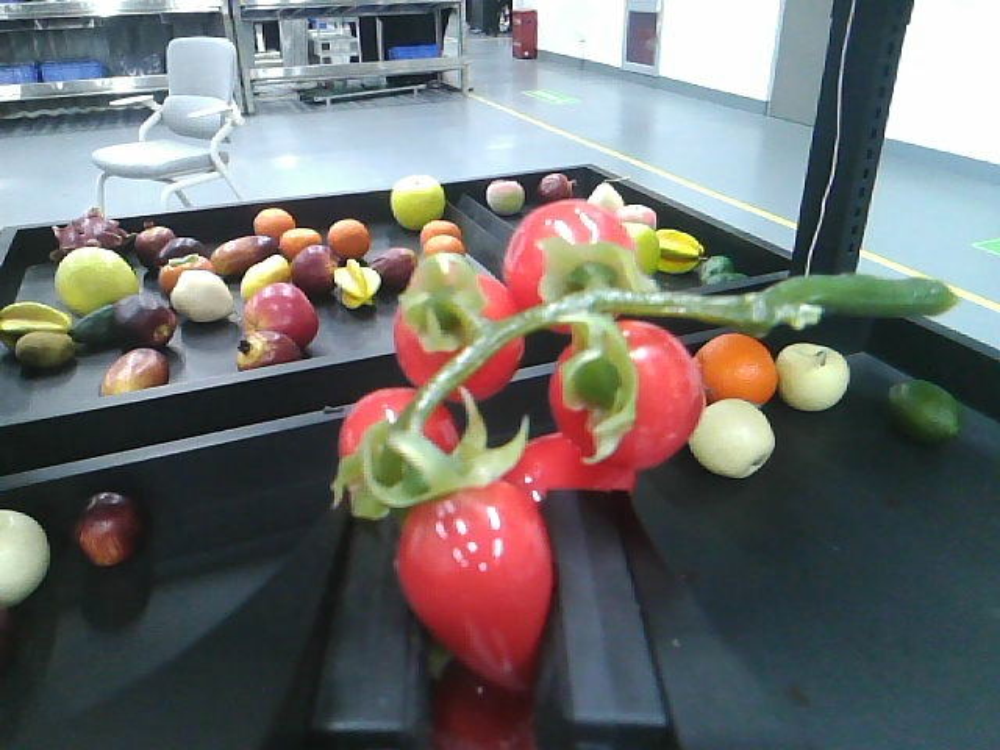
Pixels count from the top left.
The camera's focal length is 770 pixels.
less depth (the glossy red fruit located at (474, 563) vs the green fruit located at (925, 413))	The glossy red fruit
